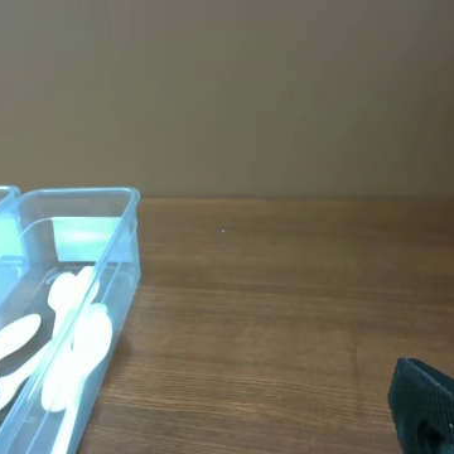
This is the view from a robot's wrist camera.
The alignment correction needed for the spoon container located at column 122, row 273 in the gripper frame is 7 centimeters left and 13 centimeters down.
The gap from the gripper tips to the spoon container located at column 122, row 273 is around 30 centimeters.
